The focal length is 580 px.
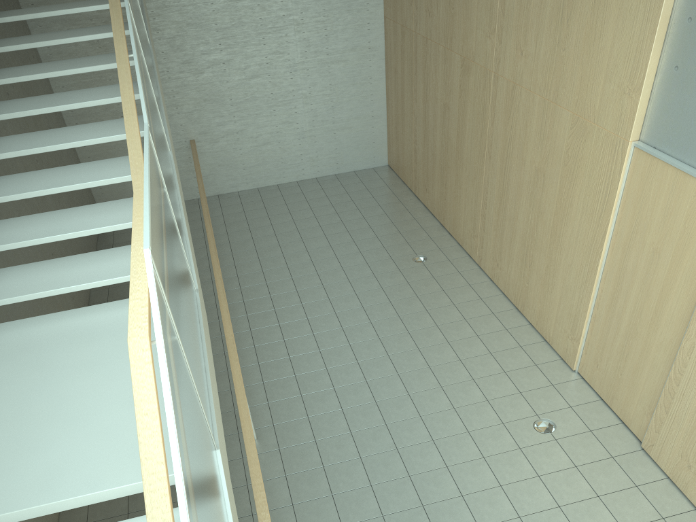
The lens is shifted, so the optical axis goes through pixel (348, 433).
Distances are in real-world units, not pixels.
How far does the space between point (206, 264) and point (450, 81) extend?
3.67m

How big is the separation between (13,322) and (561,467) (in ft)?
13.5

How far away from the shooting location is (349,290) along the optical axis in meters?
6.84

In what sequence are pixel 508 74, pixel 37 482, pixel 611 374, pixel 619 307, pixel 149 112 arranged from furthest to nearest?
pixel 508 74 → pixel 611 374 → pixel 619 307 → pixel 149 112 → pixel 37 482

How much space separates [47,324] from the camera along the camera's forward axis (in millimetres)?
3777

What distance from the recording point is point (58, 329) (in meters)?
3.73

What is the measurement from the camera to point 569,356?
5.45 m

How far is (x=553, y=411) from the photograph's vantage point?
16.7 ft

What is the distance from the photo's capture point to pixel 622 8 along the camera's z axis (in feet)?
12.5

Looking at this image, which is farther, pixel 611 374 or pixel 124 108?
pixel 611 374

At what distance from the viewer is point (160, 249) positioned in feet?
7.77

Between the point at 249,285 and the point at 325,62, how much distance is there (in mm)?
3926

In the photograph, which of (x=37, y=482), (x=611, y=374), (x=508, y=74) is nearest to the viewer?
(x=37, y=482)

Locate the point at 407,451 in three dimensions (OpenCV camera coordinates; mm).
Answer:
(503, 151, 4886)

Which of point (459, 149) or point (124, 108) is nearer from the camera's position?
point (124, 108)

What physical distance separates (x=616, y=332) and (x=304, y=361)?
9.50ft

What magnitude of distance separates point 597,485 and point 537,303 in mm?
2187

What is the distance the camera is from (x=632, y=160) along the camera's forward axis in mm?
4103

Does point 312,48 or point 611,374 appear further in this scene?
point 312,48

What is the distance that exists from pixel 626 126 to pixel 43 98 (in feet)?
15.5

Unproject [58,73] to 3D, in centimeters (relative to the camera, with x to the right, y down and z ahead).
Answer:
(-251, -313, 500)

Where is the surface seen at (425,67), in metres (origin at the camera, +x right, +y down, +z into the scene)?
(0.97, -4.56, 7.19)

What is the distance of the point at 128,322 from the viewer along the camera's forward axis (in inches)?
87.7
